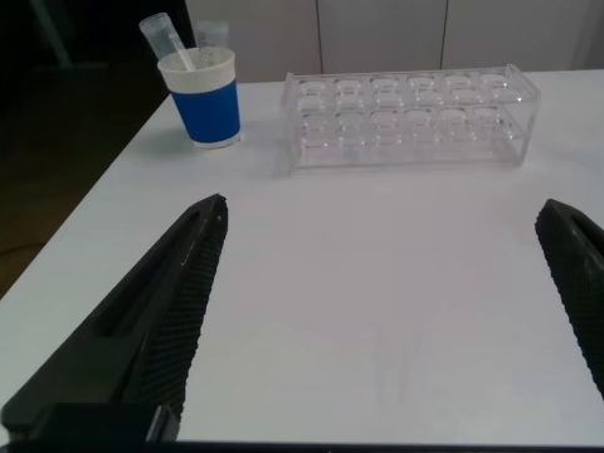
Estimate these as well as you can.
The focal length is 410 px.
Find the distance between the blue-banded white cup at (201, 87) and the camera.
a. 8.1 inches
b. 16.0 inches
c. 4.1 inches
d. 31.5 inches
b.

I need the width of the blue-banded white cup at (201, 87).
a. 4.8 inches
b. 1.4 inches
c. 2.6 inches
c.

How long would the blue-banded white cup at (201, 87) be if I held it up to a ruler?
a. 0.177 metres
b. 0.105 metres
b.

